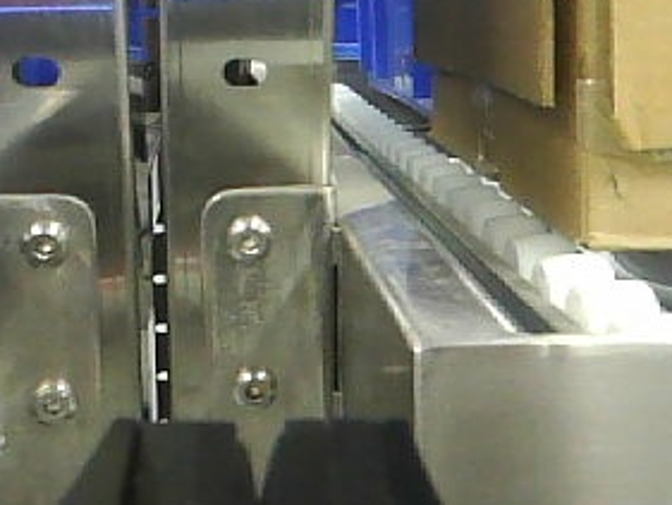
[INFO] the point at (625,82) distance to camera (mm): 411
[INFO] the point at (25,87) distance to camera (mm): 307
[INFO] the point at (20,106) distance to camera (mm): 308
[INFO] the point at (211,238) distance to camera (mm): 337
